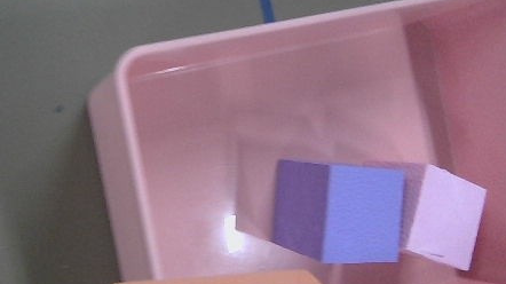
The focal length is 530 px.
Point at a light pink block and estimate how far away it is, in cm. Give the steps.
Pixel: (443, 204)
Endpoints: (407, 251), (434, 166)
Apparent size = sqrt((434 - 407)^2 + (251 - 166)^2) = 89 px
Actual size ≈ 6.3 cm
Distance = focal length * actual size / apparent size = 530 * 6.3 / 89 = 37.5 cm
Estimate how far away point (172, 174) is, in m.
0.360
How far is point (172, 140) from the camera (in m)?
0.361
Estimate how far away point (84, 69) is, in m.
0.342
